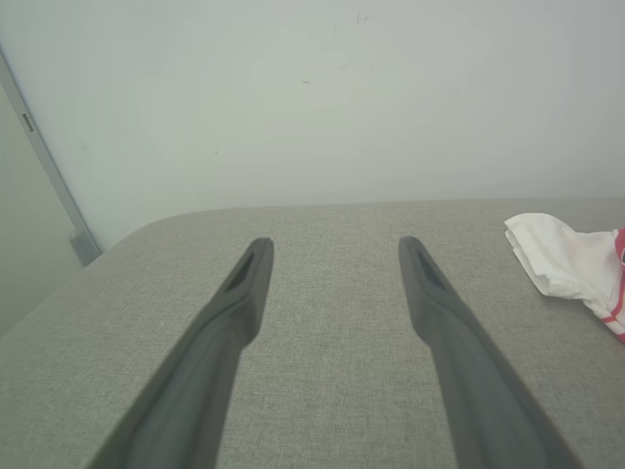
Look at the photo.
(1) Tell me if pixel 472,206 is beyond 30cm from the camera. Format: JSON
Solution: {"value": true}
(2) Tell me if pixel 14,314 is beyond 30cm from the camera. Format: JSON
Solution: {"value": true}
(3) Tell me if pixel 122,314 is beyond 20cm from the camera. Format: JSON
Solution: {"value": true}
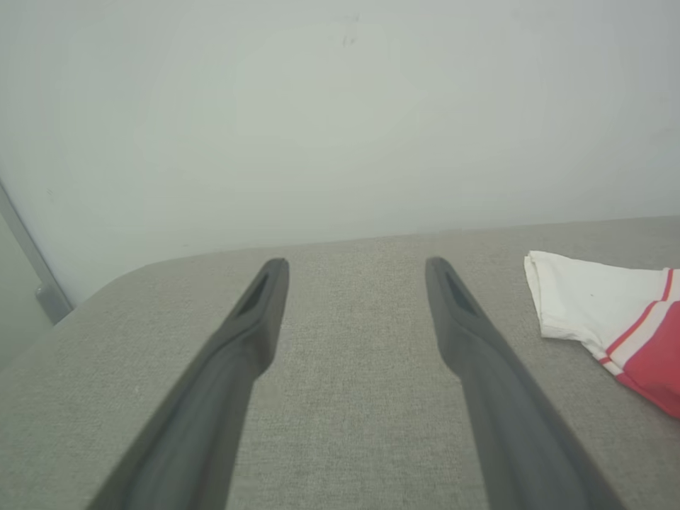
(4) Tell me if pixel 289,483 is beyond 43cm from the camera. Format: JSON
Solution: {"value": false}
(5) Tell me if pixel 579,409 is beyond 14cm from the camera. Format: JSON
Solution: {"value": true}
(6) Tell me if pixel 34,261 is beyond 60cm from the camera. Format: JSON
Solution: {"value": true}
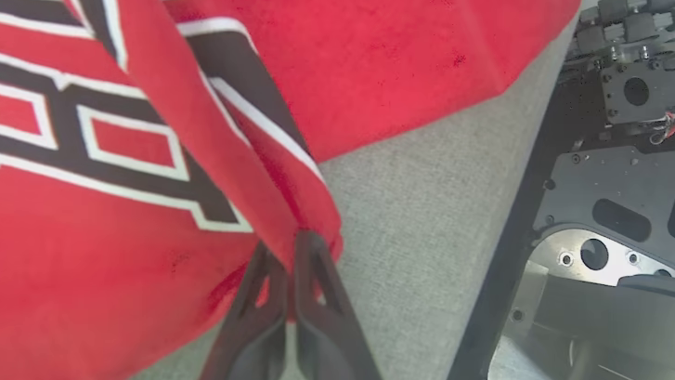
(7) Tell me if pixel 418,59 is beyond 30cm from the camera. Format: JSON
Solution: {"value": false}
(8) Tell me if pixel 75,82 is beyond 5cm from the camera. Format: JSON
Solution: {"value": true}
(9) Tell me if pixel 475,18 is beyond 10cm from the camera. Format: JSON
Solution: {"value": true}
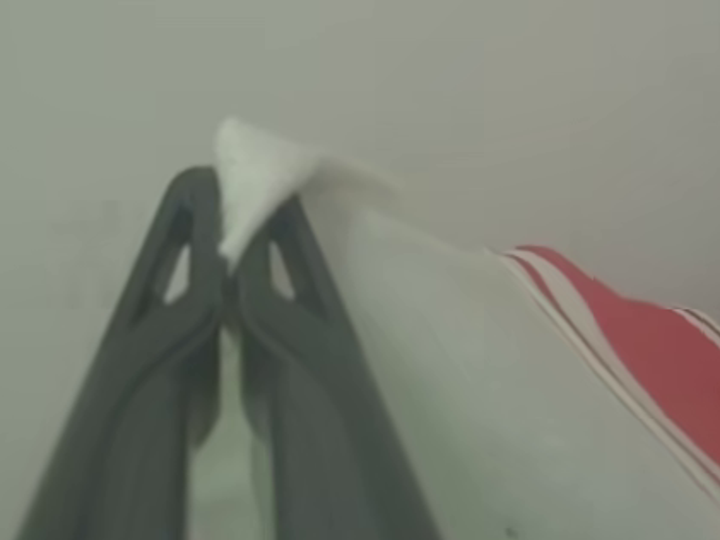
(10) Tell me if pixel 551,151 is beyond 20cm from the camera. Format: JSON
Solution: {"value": true}
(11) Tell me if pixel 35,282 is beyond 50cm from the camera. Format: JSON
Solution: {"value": false}
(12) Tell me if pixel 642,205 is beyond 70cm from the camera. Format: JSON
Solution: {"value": false}
